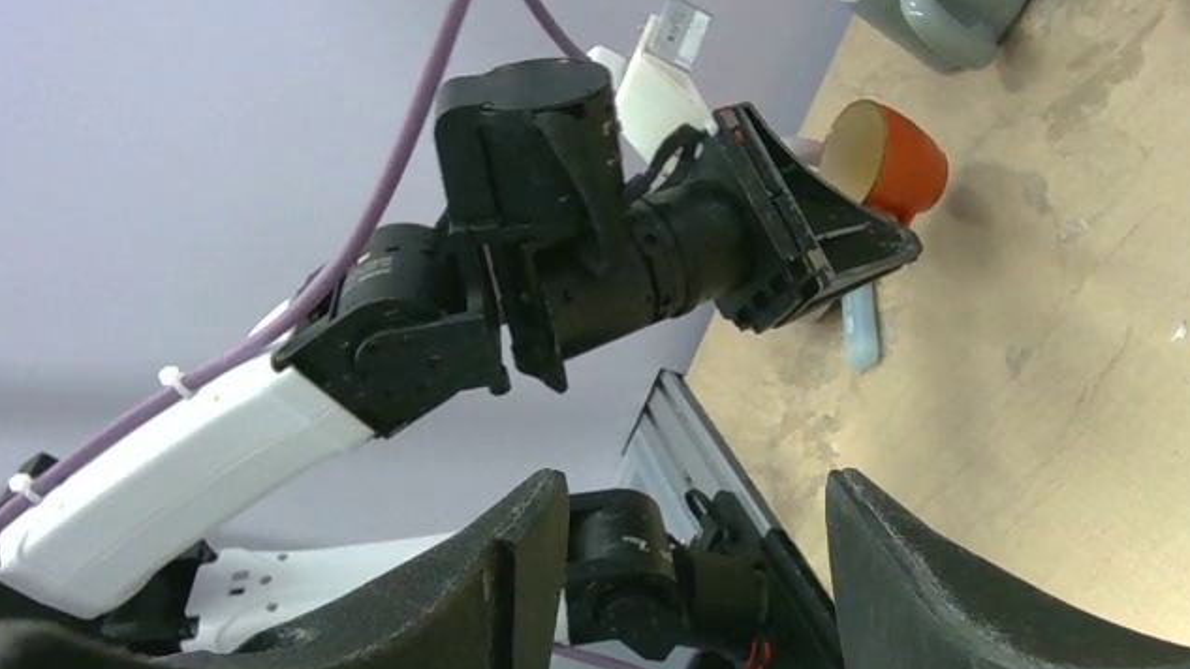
Compared with the spot now at the image centre, does the orange mug slip out of the picture later or earlier when the camera turns left?
earlier
Would the left arm have the shorter reach to the handle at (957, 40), if arms stood at the photo's left and right edges?
no
If the photo is rotated 90 degrees clockwise, which ends up farther left: the handle or the orange mug?
the orange mug
In a y-up frame laid over the photo, is the y component of the offset vector from the orange mug toward the handle positive or negative?
positive
